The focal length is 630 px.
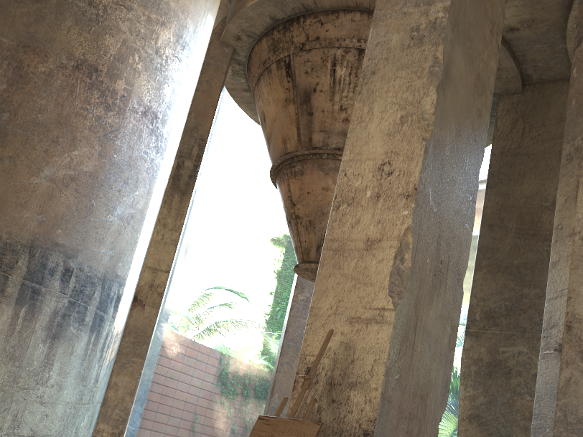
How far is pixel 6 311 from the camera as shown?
8.66m

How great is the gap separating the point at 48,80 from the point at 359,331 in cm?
762

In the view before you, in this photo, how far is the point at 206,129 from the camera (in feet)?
26.7

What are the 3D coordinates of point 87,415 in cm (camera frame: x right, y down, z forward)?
(-331, 318, 992)

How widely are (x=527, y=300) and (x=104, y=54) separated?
740 cm

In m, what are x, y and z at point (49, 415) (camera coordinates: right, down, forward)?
(-3.56, 2.88, 9.00)

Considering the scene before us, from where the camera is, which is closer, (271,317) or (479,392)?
(479,392)

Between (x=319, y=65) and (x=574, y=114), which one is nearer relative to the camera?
(x=574, y=114)

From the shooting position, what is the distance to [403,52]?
4.70m

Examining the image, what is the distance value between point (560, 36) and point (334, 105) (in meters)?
2.61

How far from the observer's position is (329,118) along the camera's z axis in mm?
7622

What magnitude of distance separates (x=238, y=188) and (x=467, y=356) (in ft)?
63.5

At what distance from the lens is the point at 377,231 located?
4.15 meters

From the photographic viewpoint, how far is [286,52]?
25.9 ft

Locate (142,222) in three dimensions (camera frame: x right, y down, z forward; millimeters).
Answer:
(-2601, 82, 11050)

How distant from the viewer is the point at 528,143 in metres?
7.83

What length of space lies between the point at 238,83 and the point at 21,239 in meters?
3.83

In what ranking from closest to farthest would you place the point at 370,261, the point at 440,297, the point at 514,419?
the point at 370,261 → the point at 440,297 → the point at 514,419

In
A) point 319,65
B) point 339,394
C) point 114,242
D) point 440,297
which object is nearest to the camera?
point 339,394

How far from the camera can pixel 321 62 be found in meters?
7.64

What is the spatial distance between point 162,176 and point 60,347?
12.5 feet

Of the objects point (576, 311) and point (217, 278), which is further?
point (217, 278)

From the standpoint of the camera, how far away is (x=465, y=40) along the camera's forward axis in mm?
4917
